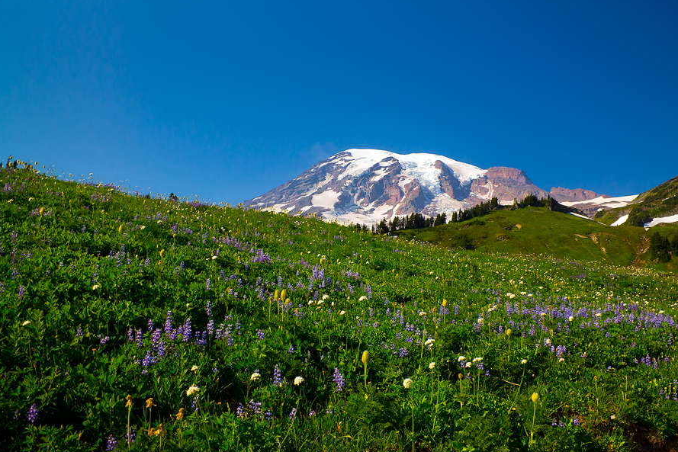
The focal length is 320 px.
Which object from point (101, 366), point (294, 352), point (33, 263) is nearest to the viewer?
point (101, 366)

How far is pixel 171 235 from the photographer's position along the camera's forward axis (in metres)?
9.00

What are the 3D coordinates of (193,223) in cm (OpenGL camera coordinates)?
(-486, 6, -1055)

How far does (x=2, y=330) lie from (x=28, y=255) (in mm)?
2475

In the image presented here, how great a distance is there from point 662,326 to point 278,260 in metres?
9.15

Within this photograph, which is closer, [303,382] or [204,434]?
[204,434]

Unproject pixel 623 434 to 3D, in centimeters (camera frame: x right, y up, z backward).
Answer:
(341, -251, -379)

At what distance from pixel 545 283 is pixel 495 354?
8922 mm

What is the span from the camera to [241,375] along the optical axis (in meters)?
3.81

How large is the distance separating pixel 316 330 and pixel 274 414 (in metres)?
1.65

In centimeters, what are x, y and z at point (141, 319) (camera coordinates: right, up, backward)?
(-285, -136, -457)

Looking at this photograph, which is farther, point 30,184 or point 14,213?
point 30,184

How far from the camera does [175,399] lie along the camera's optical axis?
339 cm

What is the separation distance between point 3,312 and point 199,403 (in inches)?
114

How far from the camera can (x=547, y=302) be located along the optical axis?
8868 millimetres

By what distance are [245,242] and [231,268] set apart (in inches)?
94.5

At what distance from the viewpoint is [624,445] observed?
3.54 m

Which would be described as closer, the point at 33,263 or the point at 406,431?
the point at 406,431

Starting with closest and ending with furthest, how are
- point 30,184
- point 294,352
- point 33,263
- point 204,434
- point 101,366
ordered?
point 204,434, point 101,366, point 294,352, point 33,263, point 30,184

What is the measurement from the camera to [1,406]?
2802 mm

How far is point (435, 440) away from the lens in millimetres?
3227

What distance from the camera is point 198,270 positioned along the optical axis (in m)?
7.10

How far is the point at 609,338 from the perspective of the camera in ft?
19.5
